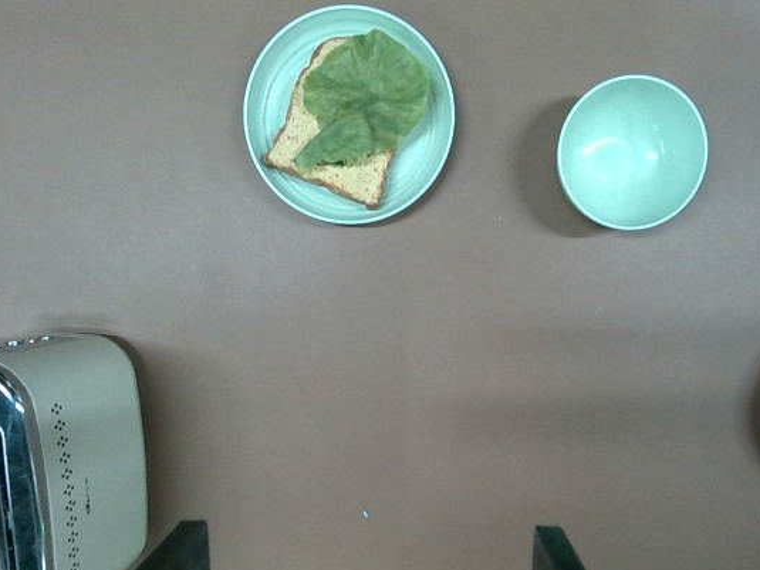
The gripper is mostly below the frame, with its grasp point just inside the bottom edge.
Operator: Where does the light blue plate at (419, 162) sit laterally compared with the fingertips?
Robot: Right: 2.2 centimeters.
